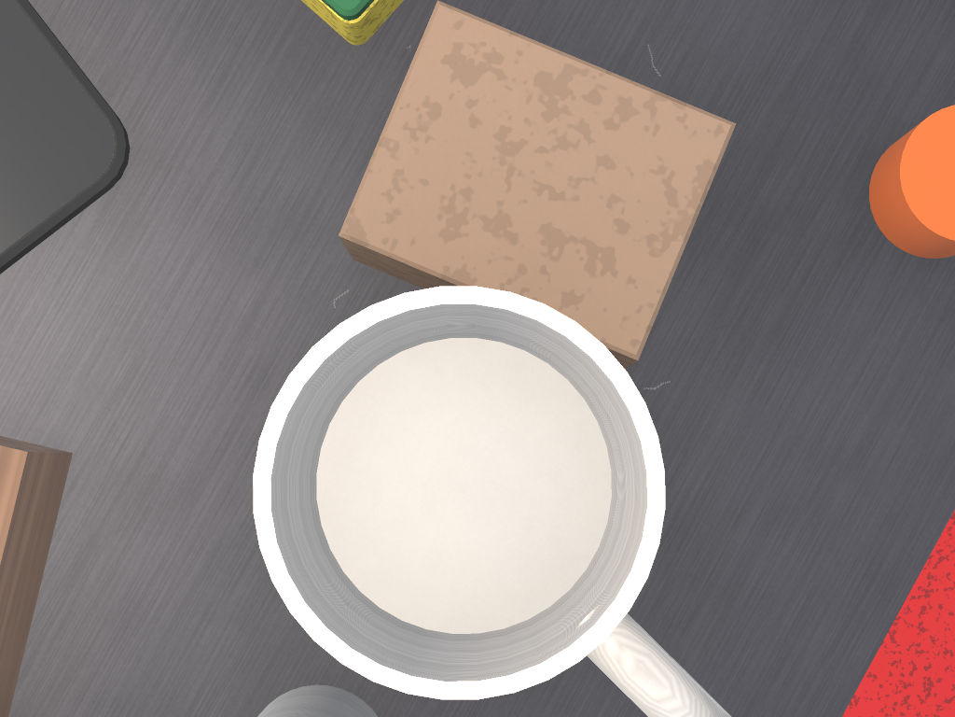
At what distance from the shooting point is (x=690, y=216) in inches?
15.29

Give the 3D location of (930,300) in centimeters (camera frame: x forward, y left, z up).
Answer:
(43.5, -9.6, 1.2)

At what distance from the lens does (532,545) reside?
0.429 metres

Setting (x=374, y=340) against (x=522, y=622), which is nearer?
(x=374, y=340)

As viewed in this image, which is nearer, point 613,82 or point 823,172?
point 613,82

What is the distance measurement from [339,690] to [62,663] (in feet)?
0.194

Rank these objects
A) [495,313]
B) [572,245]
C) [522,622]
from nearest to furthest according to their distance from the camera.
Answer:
[495,313], [572,245], [522,622]

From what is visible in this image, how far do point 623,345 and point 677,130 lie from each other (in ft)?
0.138

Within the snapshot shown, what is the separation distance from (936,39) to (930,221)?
5.4cm

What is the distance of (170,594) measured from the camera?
1.419 ft

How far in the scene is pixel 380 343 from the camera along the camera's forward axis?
0.382 m

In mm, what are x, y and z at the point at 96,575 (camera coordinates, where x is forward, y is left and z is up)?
(433, 80, -46)

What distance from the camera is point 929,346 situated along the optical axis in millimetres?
435

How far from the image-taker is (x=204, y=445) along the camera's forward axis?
1.424 feet

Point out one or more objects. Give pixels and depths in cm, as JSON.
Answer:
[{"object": "mug", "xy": [468, 501], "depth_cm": 42.9}]

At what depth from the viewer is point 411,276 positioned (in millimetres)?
415

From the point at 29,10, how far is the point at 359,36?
70 mm

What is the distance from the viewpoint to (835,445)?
0.434 metres
